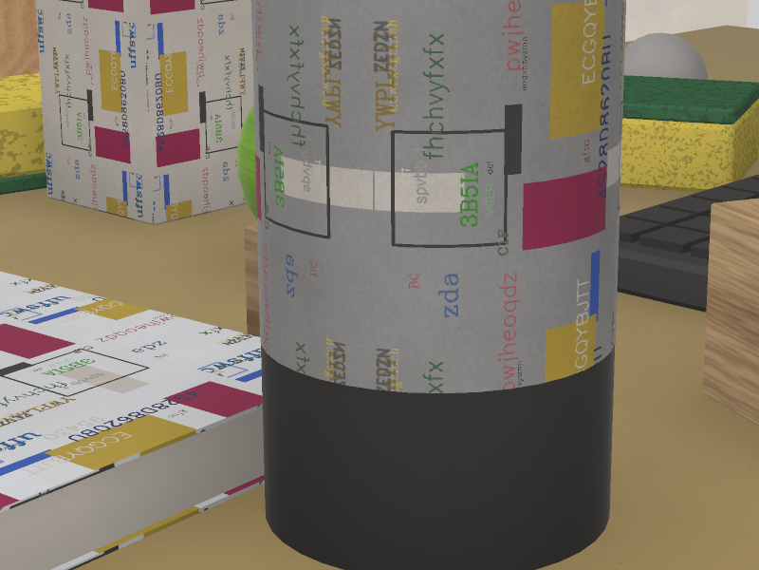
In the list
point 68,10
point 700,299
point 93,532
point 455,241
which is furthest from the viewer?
point 68,10

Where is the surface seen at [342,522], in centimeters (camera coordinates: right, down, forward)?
(-0.8, 4.8, 35.9)

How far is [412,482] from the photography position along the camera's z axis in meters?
0.35

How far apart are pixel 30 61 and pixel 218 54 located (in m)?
0.46

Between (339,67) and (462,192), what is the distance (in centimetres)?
3.3

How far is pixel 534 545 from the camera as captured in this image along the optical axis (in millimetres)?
360

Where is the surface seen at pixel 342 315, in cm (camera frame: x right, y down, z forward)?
(-0.7, 0.6, 34.7)

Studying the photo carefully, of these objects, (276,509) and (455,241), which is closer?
(455,241)

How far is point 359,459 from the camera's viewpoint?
35.3 centimetres

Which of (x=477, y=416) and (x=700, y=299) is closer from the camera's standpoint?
(x=477, y=416)

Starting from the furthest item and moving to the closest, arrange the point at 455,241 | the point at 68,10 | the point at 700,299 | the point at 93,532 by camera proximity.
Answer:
1. the point at 68,10
2. the point at 700,299
3. the point at 93,532
4. the point at 455,241

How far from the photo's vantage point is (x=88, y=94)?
0.65m

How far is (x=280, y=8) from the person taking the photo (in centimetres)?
34.0

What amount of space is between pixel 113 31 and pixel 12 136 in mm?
77

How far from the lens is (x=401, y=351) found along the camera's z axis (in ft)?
1.13

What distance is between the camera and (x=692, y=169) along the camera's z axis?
2.225ft

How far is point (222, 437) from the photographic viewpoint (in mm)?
395

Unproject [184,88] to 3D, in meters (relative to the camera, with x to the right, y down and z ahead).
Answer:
(-0.070, -0.070, 0.635)

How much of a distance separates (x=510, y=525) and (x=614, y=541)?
30 millimetres

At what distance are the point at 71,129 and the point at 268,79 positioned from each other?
1.064 ft

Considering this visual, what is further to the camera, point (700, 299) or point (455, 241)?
point (700, 299)

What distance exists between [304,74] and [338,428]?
71 millimetres

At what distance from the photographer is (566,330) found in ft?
1.15
